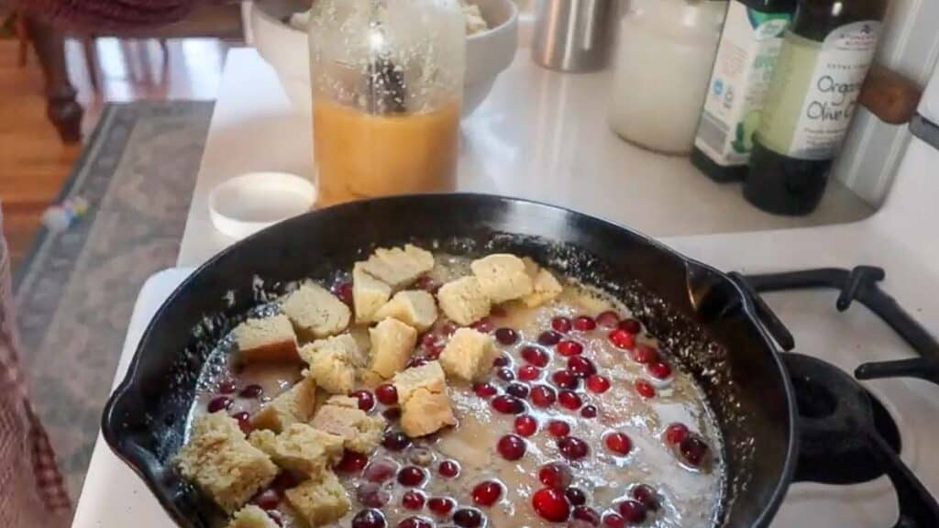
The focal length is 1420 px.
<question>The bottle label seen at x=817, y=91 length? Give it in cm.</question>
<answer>8.5 cm</answer>
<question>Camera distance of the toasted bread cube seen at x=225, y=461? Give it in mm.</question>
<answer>609 mm</answer>
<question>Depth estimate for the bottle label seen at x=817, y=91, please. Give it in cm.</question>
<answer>78.6 cm</answer>
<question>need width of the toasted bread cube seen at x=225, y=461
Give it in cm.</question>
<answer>2.9 cm</answer>
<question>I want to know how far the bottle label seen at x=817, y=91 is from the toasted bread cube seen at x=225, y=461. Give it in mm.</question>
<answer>390 mm</answer>
